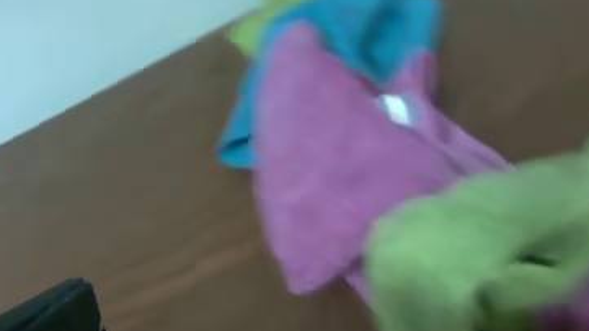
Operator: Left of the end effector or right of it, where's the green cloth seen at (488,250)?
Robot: right
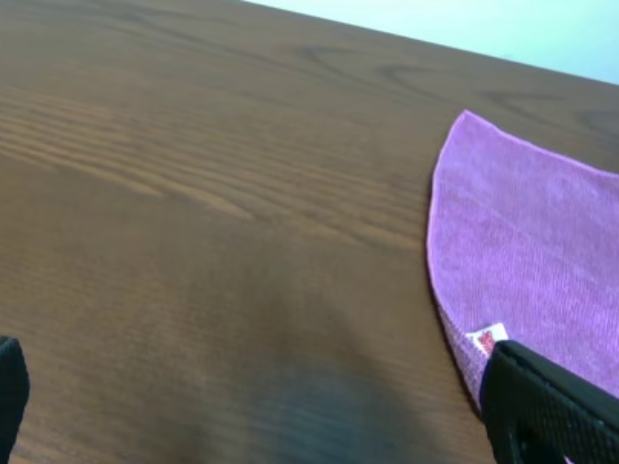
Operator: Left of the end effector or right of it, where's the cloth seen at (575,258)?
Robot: right
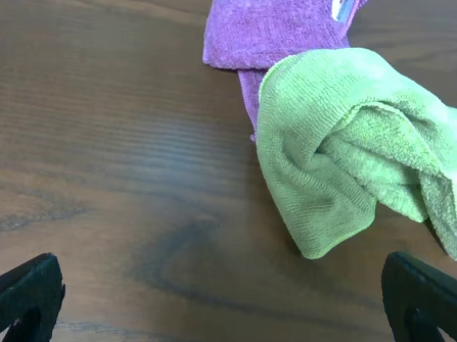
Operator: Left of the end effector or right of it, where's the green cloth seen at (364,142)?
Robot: right
